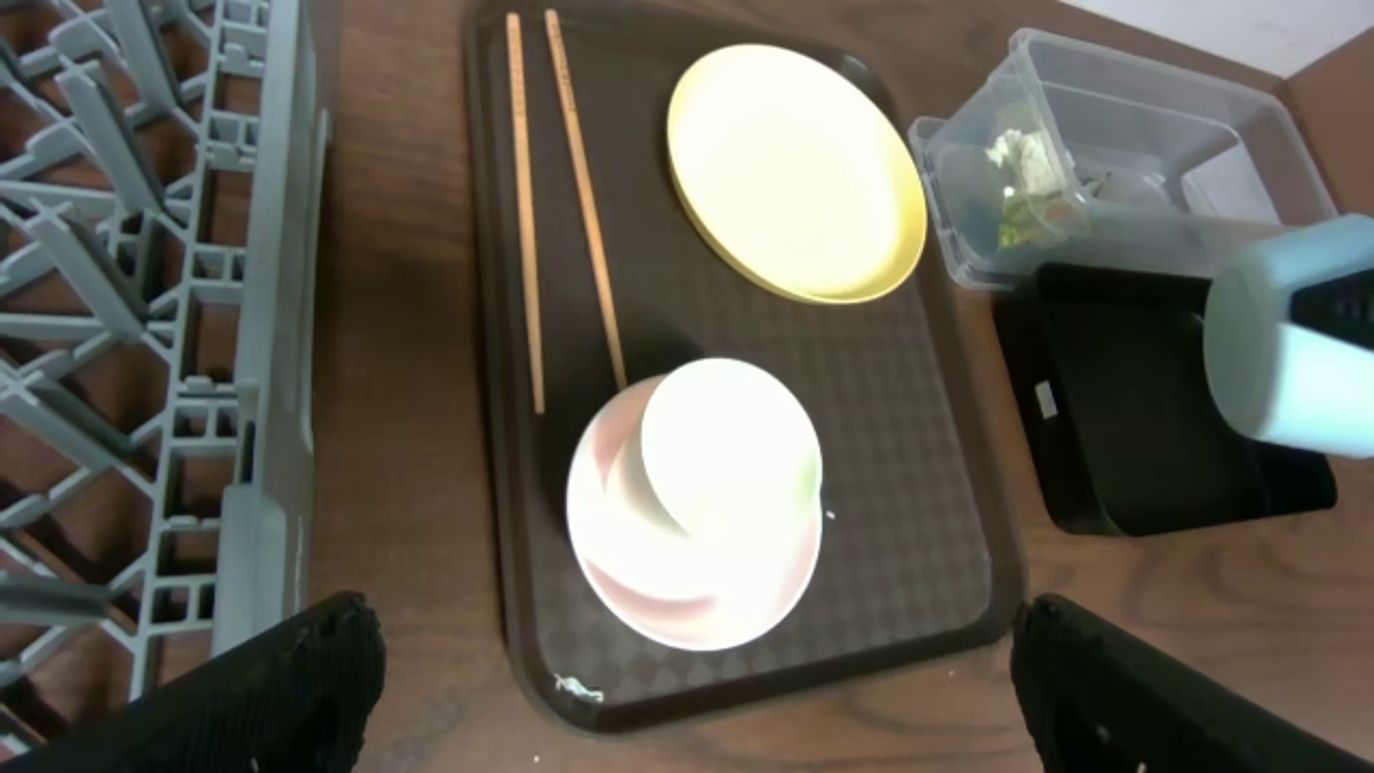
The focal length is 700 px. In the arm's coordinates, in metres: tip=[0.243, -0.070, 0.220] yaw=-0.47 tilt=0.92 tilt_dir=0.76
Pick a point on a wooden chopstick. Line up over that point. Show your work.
Wooden chopstick: at (589, 217)
Going straight down, the gripper lands at: (466, 658)
Gap right in the image ~ 0.033 m
Gap up in the image ~ 0.223 m
Image right, in the arm's axes = (cos(yaw), sin(yaw)) = (cos(-0.47), sin(-0.47)) = (0.892, -0.453)
Image up, in the arm's axes = (-sin(yaw), cos(yaw)) = (0.453, 0.892)
Move = gap right * image right + gap up * image up = 0.033 * (0.892, -0.453) + 0.223 * (0.453, 0.892) = (0.130, 0.184) m
Goal = tip + move = (0.243, -0.070) + (0.130, 0.184) = (0.373, 0.114) m
Distance to move = sqrt(0.130**2 + 0.184**2) = 0.225 m
Lined up before the move (within 0.02 m)? 0.225 >= 0.02, so no
